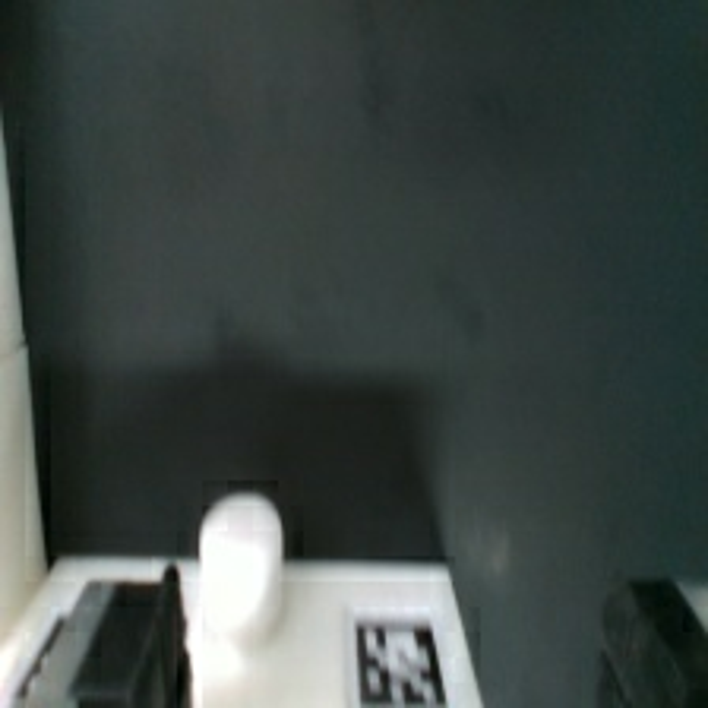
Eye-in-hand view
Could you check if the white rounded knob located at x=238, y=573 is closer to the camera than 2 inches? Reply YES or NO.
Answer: NO.
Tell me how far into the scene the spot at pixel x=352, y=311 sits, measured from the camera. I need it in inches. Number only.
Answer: 5.3
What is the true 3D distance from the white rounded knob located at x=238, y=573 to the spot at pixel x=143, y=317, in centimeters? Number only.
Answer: 4.8
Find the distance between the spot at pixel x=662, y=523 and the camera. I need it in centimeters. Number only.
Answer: 14.8
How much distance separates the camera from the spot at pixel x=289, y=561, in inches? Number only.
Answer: 5.7
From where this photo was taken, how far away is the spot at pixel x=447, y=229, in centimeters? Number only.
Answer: 13.2
